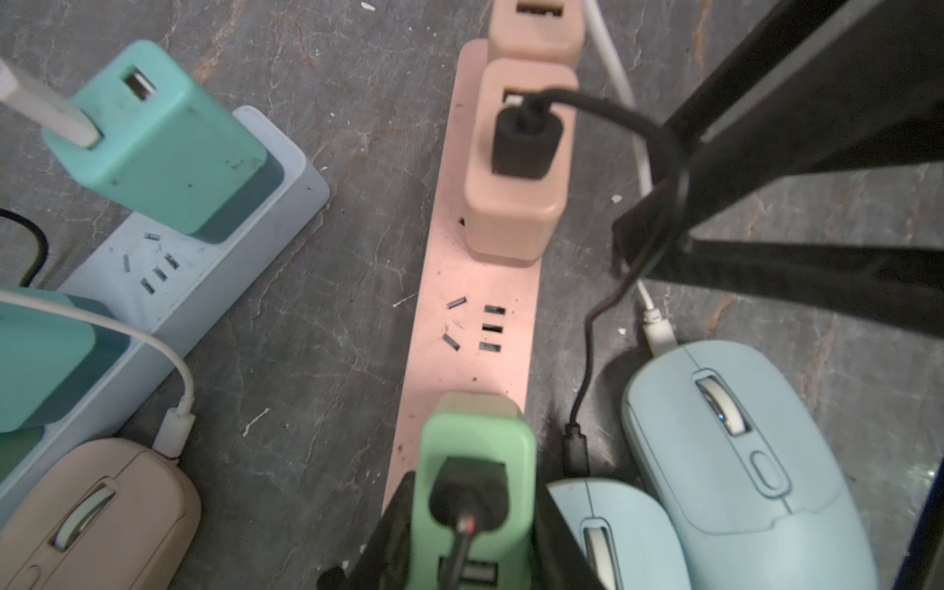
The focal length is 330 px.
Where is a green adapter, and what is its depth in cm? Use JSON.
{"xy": [175, 161], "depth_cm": 9.9}
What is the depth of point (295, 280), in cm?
15.8
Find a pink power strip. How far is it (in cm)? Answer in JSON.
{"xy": [470, 345], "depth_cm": 11.5}
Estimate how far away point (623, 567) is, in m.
0.104
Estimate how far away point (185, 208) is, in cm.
11.0
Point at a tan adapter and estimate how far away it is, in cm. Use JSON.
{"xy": [536, 29], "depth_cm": 8.8}
